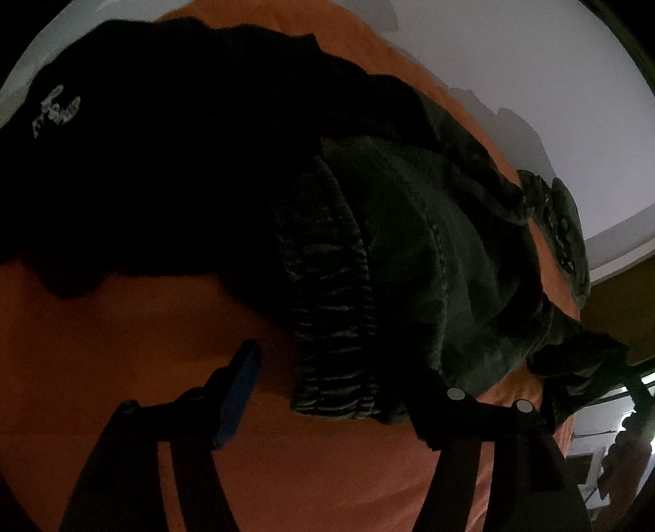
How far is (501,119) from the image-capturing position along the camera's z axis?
2.547ft

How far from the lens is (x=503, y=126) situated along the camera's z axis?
797 millimetres

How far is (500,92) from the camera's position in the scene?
67.7 cm

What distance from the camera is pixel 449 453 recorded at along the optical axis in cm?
5.0

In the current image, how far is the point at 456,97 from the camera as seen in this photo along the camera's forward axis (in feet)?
2.68

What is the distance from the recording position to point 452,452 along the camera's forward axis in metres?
0.05

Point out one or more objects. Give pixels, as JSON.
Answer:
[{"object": "pale wall", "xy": [532, 82]}, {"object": "orange bedsheet", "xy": [102, 327]}]

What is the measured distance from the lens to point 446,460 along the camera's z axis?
0.05 metres

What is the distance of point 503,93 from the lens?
0.67 meters
